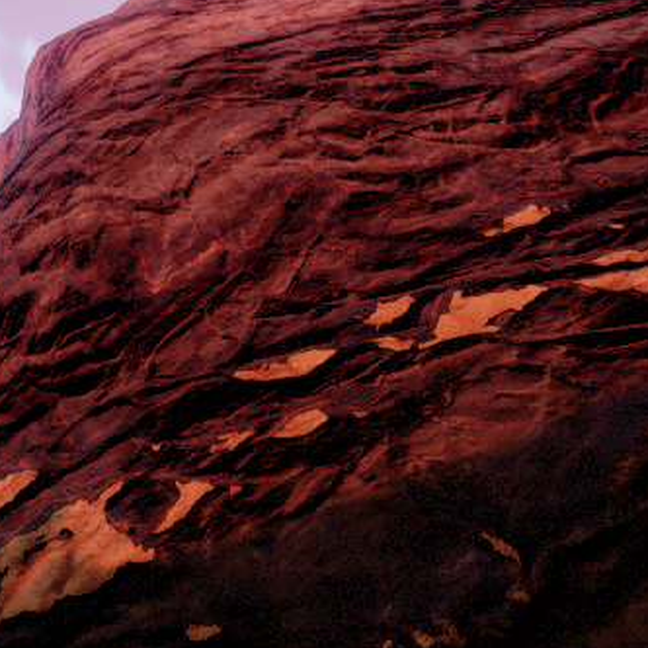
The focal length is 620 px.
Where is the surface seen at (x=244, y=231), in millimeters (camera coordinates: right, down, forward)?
(-546, -636, 4167)

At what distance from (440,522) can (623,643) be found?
452mm

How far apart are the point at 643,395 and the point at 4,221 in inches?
209

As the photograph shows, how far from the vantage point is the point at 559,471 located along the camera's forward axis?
5.31ft

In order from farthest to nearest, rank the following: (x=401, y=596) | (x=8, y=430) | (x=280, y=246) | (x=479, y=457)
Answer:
(x=280, y=246) → (x=8, y=430) → (x=479, y=457) → (x=401, y=596)

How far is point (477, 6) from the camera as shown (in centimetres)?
630

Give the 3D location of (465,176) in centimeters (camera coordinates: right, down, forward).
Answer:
(84, -91, 391)

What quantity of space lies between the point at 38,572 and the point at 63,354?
209 cm

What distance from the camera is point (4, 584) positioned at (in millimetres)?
2121

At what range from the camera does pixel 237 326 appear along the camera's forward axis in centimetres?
338

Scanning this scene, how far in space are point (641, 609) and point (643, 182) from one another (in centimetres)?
252

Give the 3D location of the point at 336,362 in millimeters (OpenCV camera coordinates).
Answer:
(36, 143, 2609)

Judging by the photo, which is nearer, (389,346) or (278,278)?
(389,346)

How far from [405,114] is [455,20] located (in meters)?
2.10

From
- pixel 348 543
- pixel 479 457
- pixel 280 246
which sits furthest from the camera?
pixel 280 246

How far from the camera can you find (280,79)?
18.1 feet

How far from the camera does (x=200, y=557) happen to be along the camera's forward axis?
182 cm

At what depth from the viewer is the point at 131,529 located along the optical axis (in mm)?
2073

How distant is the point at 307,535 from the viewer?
174 cm

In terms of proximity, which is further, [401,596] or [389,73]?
[389,73]

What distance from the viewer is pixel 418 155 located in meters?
4.22

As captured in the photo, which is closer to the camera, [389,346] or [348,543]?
[348,543]

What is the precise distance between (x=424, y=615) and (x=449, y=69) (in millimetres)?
4438
